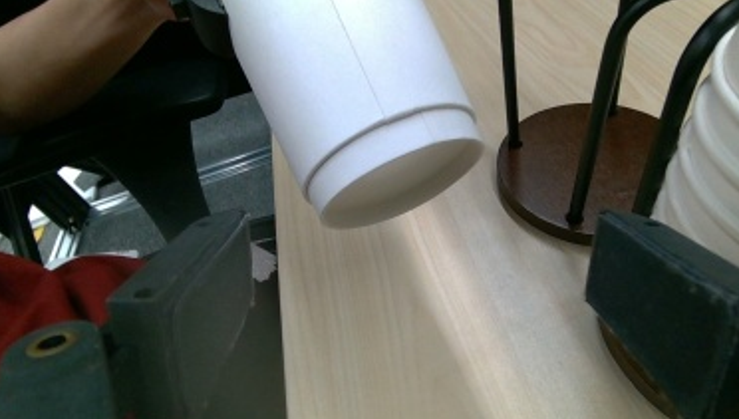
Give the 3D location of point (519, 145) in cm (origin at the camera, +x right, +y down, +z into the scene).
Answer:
(9.1, -3.9, 26.0)

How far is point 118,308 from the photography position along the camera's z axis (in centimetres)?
6.3

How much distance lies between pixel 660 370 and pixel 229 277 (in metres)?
0.081

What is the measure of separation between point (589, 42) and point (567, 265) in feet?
0.699

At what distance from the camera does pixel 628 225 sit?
86mm

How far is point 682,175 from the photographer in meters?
0.127

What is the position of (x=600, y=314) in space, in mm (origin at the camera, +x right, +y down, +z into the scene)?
(51, 23, 94)

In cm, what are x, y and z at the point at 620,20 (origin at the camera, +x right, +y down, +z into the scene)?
(8.3, -6.2, 13.9)

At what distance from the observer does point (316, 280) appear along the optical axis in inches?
9.57

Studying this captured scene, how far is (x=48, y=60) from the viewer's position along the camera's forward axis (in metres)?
0.354

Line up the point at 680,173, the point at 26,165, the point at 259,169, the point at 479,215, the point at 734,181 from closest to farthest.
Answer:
the point at 734,181
the point at 680,173
the point at 479,215
the point at 26,165
the point at 259,169

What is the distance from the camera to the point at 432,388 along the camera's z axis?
19.2cm

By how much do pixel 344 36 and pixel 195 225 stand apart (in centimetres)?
6.8

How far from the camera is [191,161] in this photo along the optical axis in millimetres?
489

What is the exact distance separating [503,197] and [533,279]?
0.056 metres

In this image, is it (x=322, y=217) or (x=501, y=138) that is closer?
(x=322, y=217)

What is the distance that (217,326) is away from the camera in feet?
0.258

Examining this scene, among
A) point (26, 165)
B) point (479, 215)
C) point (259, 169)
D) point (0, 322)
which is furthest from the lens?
point (259, 169)

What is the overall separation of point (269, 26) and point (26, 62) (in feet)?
1.118

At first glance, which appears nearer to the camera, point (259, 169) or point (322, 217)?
point (322, 217)

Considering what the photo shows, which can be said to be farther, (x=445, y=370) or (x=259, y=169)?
(x=259, y=169)

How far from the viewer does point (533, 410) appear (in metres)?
0.177

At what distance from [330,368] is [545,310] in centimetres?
10.6
